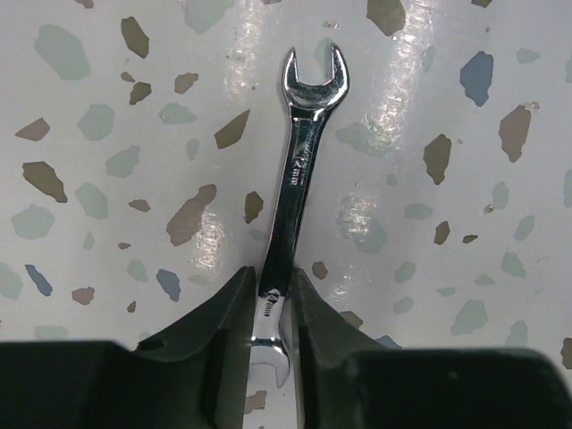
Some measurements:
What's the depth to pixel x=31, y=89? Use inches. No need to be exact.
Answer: Estimated at 5 inches.
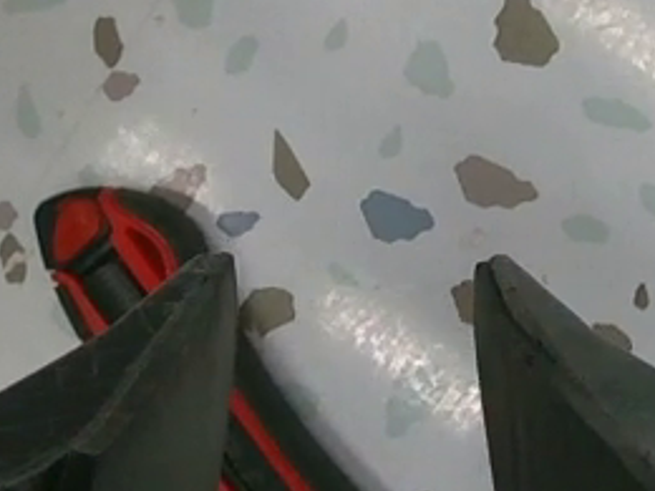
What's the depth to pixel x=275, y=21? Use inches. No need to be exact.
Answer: Estimated at 10 inches.
